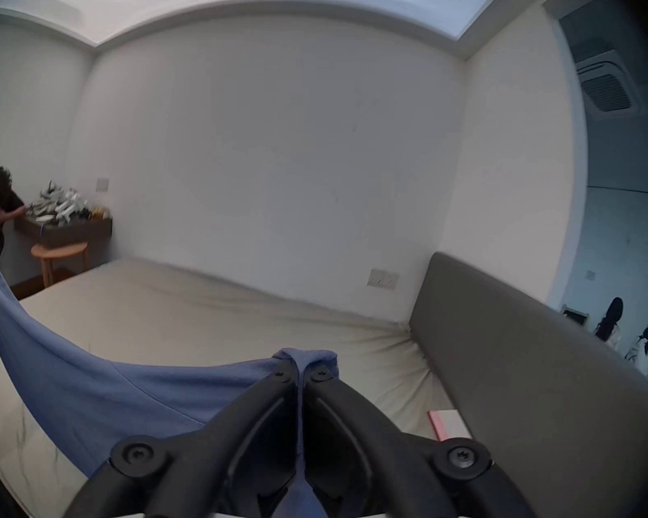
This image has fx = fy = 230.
further back: pixel (267, 184) or pixel (471, 411) - Pixel (267, 184)
pixel (478, 234) camera range - 0.97 m
pixel (230, 205) camera range - 1.28 m
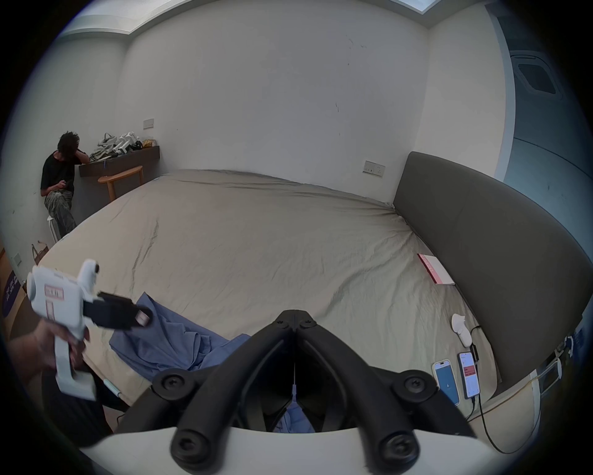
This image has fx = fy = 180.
further back: pixel (173, 154) or pixel (352, 107) - Pixel (173, 154)
pixel (225, 99) camera range - 1.04 m
pixel (275, 130) camera range - 1.18 m
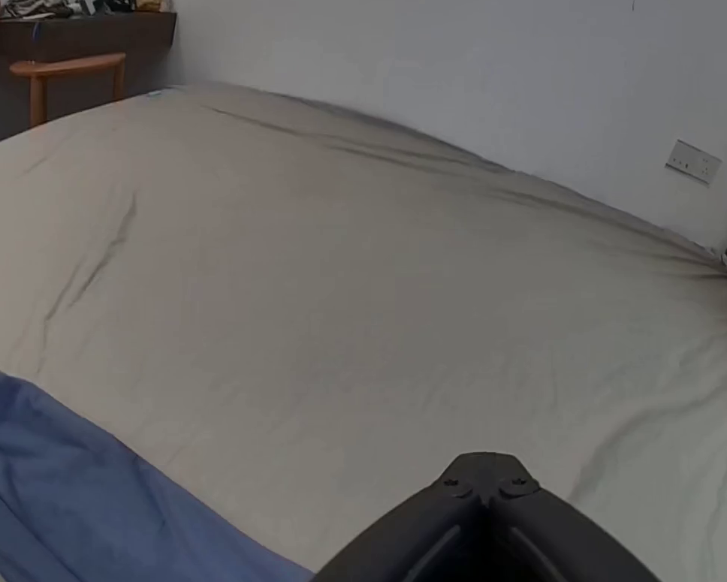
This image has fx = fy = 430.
further back: pixel (706, 493) or pixel (392, 70) - Pixel (392, 70)
pixel (719, 310) camera range - 0.75 m
pixel (718, 46) camera range - 0.81 m
